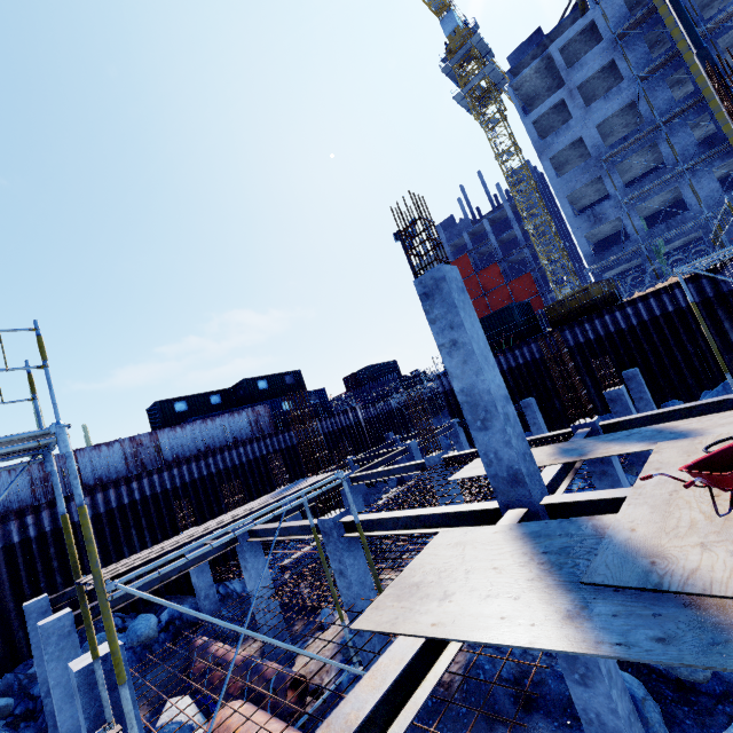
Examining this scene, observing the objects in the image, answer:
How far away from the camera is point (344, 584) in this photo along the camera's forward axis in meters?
8.90

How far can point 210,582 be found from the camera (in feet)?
50.8

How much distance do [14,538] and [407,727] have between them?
1976cm

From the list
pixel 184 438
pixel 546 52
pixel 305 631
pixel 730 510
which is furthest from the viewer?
pixel 546 52

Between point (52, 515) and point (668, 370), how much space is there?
29605 mm

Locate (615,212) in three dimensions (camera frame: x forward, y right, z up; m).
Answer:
(31.28, 21.26, 13.15)

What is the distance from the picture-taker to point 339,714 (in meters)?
2.93

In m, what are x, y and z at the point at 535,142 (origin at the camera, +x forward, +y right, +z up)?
(34.59, 15.95, 21.13)

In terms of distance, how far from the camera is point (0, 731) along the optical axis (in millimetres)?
11180

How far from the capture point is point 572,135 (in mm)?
32625

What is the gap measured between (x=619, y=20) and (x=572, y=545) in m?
43.2

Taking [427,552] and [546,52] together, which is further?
[546,52]

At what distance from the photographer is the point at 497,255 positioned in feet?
203

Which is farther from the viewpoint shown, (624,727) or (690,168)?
(690,168)

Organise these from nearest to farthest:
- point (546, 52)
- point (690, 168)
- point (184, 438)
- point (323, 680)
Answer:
point (323, 680)
point (184, 438)
point (690, 168)
point (546, 52)

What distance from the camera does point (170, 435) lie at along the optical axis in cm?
2289

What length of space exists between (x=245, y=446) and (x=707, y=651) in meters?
23.6

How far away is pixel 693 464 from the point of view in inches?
146

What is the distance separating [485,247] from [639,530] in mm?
66149

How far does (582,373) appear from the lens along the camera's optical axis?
67.3 ft

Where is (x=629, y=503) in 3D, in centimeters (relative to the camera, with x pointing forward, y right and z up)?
(452, 324, -169)

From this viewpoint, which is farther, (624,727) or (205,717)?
(205,717)

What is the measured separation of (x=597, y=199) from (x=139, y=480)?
4729 centimetres
